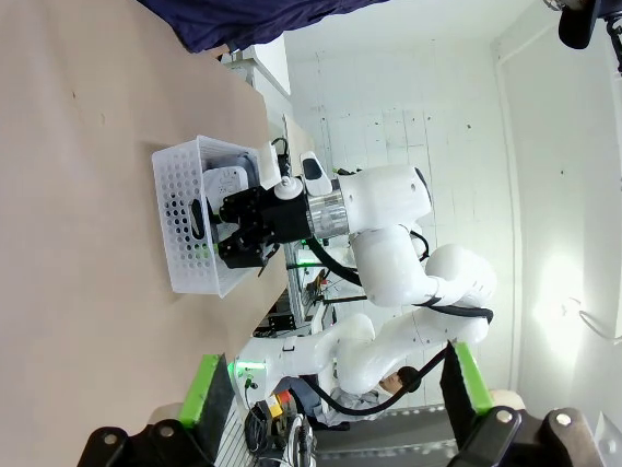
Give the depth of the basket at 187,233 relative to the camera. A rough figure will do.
0.5 metres from the camera.
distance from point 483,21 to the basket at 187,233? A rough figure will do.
~3.6 metres
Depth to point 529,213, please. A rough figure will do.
The camera is 3.3 metres from point 529,213.
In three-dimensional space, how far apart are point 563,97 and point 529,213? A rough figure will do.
About 1.2 metres apart.
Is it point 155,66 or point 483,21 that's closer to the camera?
I'd say point 155,66.
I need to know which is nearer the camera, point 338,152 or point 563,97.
That's point 563,97.
